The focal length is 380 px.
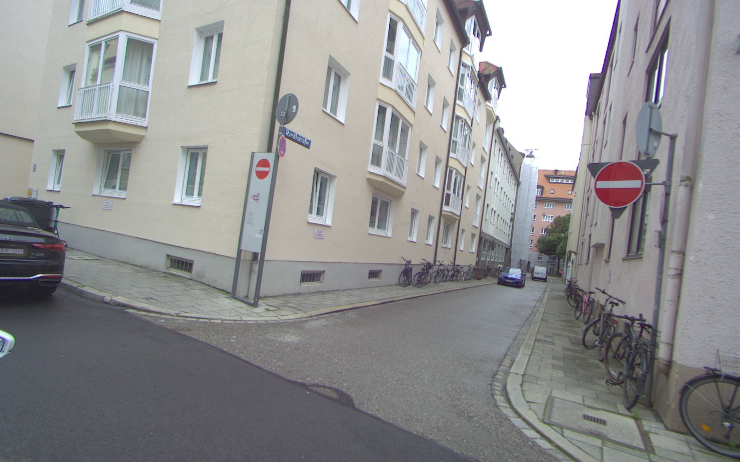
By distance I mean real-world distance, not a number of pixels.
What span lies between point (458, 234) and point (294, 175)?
53.3 ft

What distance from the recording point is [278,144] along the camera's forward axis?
26.7 ft

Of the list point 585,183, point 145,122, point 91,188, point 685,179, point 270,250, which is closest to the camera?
point 685,179

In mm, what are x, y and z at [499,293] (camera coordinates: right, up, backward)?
(6684, -2633, -19913)

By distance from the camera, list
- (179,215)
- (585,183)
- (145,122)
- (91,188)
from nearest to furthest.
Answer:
(179,215) → (145,122) → (91,188) → (585,183)

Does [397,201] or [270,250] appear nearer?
[270,250]

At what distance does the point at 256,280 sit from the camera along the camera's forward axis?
7.84m

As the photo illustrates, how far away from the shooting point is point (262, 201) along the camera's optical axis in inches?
291

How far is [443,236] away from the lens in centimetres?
2064

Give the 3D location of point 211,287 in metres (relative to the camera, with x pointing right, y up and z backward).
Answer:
(-3.43, -0.96, -8.12)

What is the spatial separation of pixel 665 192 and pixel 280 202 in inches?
264

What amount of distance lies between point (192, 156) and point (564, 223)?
77.7m

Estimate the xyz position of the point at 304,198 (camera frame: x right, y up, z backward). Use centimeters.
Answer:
(-164, 100, -934)

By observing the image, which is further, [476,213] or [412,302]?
[476,213]

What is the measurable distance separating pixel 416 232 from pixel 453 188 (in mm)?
4890

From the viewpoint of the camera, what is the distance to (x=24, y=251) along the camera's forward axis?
5.37 metres

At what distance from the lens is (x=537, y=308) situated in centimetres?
1573

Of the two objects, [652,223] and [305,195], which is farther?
[305,195]

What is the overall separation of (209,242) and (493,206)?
98.0 feet

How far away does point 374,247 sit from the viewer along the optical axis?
1320cm

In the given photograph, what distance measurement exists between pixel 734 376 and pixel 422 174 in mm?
14075

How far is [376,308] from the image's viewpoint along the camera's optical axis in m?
9.23

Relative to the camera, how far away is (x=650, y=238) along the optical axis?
6.04m
